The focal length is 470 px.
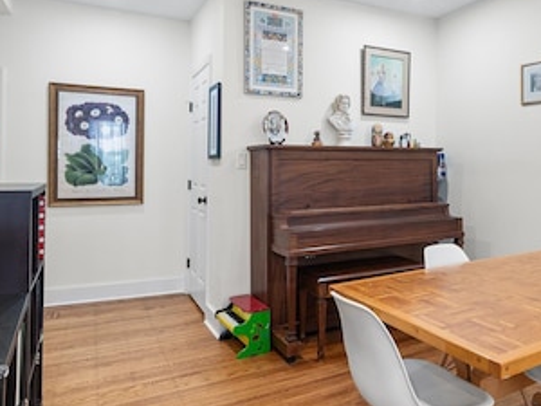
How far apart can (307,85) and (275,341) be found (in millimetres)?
2053

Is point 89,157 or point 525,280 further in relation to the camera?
point 89,157

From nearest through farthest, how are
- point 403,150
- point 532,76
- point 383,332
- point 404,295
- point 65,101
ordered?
point 383,332 < point 404,295 < point 532,76 < point 403,150 < point 65,101

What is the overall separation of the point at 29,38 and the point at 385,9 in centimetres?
319

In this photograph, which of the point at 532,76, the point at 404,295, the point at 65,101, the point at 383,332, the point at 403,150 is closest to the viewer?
the point at 383,332

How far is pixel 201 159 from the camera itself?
448 centimetres

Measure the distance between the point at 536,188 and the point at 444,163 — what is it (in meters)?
1.04

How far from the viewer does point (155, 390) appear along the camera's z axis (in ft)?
9.95

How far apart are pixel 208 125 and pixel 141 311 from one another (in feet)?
5.78

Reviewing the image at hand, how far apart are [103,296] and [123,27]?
8.39 feet

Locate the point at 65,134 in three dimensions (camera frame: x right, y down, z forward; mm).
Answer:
(-1784, -654, 4639)

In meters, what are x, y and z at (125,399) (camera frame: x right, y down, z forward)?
(-0.76, 1.08, 2.95)

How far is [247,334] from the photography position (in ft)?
11.1

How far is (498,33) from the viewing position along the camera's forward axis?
3552 mm

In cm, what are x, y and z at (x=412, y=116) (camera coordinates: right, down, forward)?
(140, -85, 431)

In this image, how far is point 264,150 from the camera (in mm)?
3558

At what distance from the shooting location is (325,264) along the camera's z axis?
368cm

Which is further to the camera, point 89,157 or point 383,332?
point 89,157

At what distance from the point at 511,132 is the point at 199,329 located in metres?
2.98

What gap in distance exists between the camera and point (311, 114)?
13.0 feet

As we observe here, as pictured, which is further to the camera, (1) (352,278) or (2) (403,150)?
(2) (403,150)

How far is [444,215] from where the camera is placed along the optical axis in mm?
3764

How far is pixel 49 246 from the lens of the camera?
4676 millimetres
